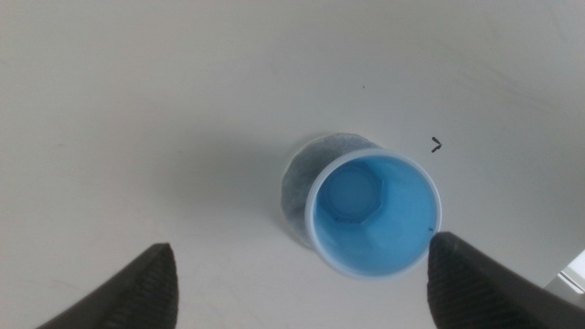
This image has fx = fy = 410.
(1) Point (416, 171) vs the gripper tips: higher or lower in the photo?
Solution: higher
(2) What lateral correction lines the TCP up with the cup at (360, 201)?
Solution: 0.043 m to the right
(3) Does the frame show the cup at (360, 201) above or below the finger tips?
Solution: above
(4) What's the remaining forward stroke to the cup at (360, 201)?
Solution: 0.155 m
